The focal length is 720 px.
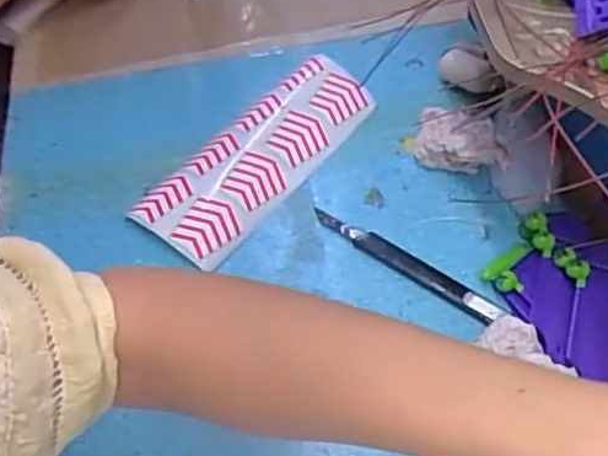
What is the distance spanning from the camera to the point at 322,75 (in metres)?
0.592

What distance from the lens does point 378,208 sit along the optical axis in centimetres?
53.8

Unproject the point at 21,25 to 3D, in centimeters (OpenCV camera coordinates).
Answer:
(-25.1, -18.0, 64.5)

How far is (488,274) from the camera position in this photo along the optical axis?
48.3cm

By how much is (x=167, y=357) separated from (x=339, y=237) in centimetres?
25.4

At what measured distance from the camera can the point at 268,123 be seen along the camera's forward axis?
566mm

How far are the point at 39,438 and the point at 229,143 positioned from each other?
321 millimetres

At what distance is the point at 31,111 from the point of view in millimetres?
609

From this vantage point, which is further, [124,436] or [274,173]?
[274,173]

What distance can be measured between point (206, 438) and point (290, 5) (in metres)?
0.448

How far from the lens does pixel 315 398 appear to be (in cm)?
27.5

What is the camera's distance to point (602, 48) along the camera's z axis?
36.3cm

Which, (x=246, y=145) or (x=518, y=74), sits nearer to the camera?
(x=518, y=74)

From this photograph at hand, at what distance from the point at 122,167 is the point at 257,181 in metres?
0.113

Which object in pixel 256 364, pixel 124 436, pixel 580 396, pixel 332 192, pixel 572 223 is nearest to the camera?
pixel 580 396

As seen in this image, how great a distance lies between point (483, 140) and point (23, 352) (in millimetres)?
362

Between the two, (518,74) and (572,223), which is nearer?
(518,74)

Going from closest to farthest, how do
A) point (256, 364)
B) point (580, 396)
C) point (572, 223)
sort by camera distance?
point (580, 396)
point (256, 364)
point (572, 223)

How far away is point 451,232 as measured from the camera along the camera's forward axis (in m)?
0.519

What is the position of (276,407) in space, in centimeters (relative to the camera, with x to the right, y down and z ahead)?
(-1.1, 7.1, 28.3)

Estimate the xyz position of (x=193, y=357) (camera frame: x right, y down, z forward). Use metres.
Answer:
(-0.043, 0.051, 0.282)

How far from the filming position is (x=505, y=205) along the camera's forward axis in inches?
20.78

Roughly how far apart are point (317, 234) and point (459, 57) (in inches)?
7.77
